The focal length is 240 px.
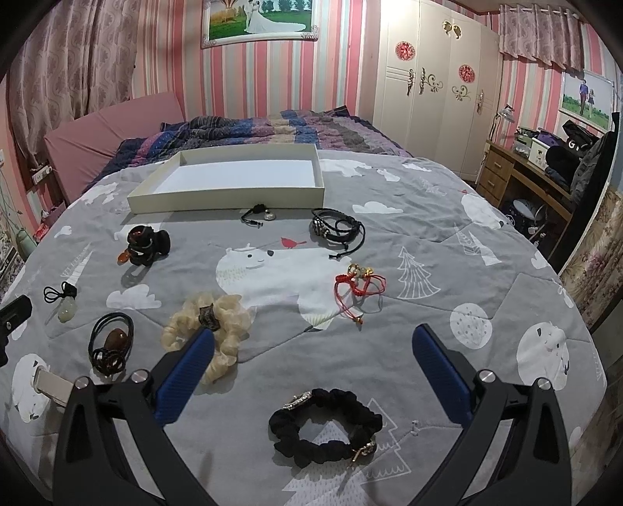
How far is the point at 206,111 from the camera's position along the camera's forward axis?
2.372 m

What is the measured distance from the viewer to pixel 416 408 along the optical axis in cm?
14.3

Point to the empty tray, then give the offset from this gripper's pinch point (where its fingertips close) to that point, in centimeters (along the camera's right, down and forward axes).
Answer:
[233,192], offset (-11.3, -12.7, 19.4)

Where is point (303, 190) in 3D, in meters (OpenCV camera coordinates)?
(-0.012, -0.092, 0.330)

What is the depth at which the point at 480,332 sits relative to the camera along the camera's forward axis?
0.633ft

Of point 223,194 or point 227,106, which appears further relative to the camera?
point 227,106

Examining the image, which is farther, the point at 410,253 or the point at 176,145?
the point at 176,145

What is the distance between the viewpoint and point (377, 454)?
0.118 metres

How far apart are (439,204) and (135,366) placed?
49.1 cm

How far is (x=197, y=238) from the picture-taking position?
28.7 centimetres

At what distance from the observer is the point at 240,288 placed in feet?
0.748

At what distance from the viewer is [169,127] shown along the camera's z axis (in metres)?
1.815

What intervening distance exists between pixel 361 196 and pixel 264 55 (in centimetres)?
278.2

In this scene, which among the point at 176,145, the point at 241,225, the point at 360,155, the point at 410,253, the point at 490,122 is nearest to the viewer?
the point at 410,253

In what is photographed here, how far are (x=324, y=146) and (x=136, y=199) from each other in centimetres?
119.3

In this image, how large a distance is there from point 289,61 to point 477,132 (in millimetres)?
2326

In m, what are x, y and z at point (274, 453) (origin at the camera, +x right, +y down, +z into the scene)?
(-0.025, 0.132, 0.119)

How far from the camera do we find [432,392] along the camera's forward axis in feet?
0.501
